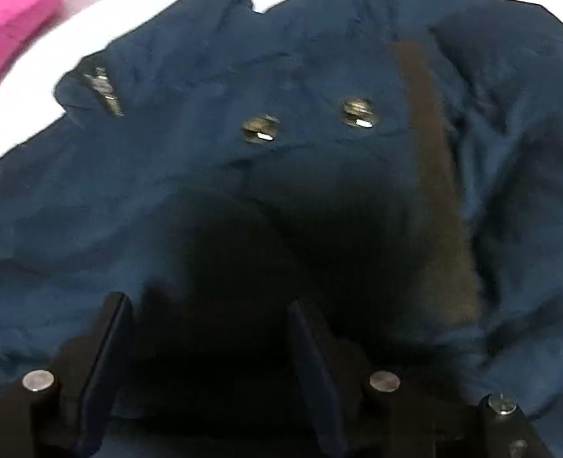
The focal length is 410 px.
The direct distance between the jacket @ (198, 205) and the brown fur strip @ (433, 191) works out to 8.6 cm.
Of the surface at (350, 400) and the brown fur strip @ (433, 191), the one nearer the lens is the surface at (350, 400).
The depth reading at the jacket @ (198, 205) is 15.5 cm.
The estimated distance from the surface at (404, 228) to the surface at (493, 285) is 3.5 cm.
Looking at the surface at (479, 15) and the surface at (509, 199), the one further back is the surface at (479, 15).
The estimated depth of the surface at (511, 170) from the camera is 12.2 cm.
